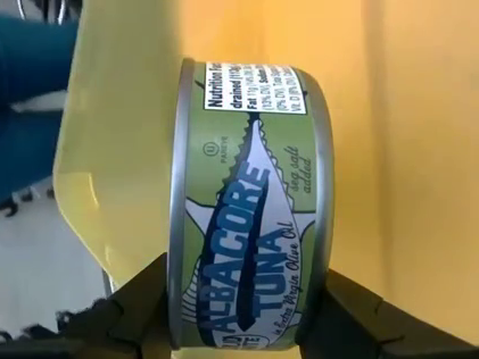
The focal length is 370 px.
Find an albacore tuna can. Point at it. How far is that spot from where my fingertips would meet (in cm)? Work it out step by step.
Where the fingertips would meet: pixel (233, 268), depth ≈ 10.9 cm
Albacore tuna can: pixel (248, 205), depth ≈ 7.4 cm
Ahead = object depth − fingertip depth = 7.4 − 10.9 = -3.5 cm
Right of the fingertips ≈ 0.0 cm
Down from the fingertips ≈ -1.9 cm
Distance = √(ahead² + right² + down²) = √((-3.5)² + 0.0² + (-1.9)²) = 4.0 cm
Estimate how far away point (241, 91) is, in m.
0.082
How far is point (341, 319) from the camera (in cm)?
7.1
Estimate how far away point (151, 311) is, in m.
0.069
